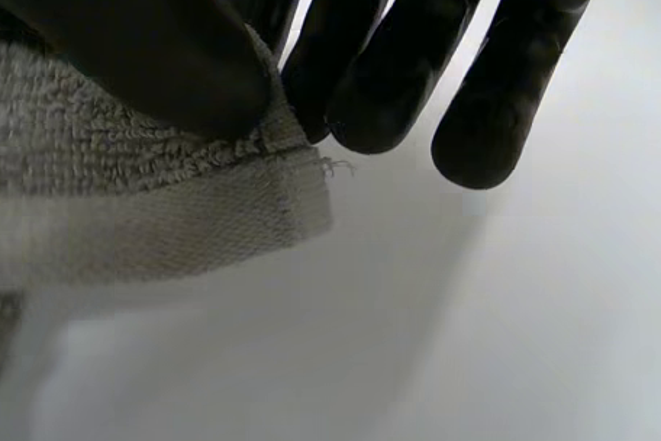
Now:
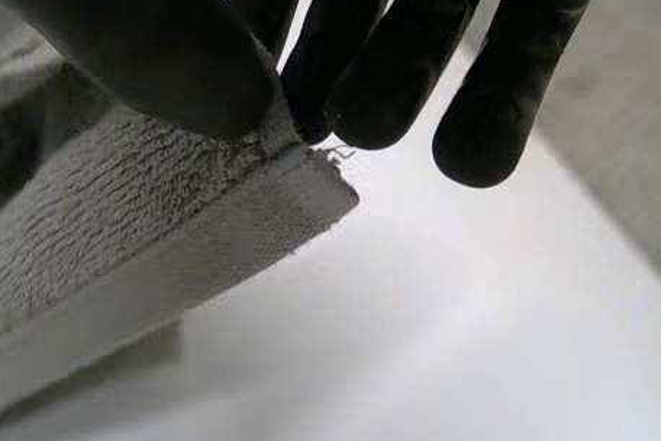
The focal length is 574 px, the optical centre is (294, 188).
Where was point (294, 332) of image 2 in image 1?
[423, 188]
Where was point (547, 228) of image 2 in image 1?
out of view
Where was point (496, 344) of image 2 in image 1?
out of view
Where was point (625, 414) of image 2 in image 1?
out of view
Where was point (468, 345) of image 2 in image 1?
out of view
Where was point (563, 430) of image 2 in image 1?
out of view
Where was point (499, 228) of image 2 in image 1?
[631, 16]
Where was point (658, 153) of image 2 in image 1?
out of view
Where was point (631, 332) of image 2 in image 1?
out of view
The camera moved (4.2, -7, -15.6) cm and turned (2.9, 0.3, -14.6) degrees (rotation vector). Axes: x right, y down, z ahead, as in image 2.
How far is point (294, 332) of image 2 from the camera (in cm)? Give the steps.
Same point in image 1: (423, 188)
Lens distortion: small
With the camera's turn undone = (423, 188) rotated by (-2.9, -0.3, 14.6) degrees = (412, 249)
Disparity in x = 412 - 294 = 118 px
Pixels from centre = 412 - 294 = 118 px
Depth = (focal length * move right - pixels from centre * move ahead) / disparity = (574 * 4.2 - 118 * (-15.6)) / 118 = (2410.8 - (-1840.8)) / 118 = 4251.6 / 118 = 36.0 cm
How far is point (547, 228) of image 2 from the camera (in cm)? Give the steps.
Same point in image 1: out of view, so can't triangulate
Estimated depth: about 55.1 cm
